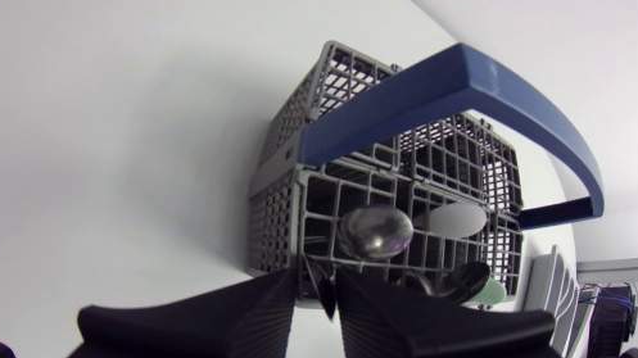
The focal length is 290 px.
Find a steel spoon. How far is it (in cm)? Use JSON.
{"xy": [376, 231], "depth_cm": 12.2}
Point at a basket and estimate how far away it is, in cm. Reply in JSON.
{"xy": [290, 209], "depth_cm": 12.9}
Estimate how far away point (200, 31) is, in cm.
24.2
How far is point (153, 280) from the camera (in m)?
0.197
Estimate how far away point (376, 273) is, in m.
0.141
